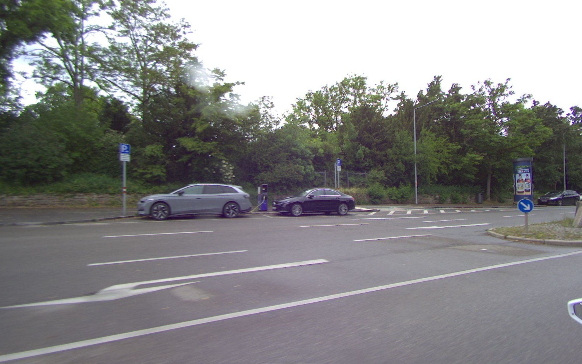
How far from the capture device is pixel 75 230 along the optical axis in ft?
29.1

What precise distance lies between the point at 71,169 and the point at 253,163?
11721mm

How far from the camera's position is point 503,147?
2964 cm

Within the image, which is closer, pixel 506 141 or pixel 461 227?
pixel 461 227

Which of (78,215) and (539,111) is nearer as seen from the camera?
(78,215)

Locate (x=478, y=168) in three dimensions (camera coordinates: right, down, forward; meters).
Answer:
(19.75, -1.62, 31.84)

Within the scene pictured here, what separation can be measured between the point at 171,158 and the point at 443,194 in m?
23.7

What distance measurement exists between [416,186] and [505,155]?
11.7 metres

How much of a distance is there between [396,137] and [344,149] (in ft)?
15.5

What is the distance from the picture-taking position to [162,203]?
1249 centimetres

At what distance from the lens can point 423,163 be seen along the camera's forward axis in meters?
26.1

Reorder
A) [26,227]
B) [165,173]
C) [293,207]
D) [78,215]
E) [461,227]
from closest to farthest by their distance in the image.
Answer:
[26,227]
[461,227]
[78,215]
[293,207]
[165,173]

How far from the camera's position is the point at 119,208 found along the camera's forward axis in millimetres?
14475

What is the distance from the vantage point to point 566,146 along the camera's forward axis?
3738cm

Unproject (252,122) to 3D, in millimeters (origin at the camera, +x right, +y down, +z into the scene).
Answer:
(-2944, -4288, 21664)

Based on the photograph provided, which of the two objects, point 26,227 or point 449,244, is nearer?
point 449,244

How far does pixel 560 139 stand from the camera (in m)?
34.8

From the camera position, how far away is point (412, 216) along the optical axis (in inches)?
563

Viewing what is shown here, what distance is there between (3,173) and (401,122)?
3082 centimetres

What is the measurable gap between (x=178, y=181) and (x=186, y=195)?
861cm

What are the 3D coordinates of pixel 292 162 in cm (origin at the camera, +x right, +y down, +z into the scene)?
(-4, -162, 2323)

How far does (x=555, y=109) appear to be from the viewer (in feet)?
113

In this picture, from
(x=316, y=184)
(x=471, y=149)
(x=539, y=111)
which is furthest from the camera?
(x=539, y=111)
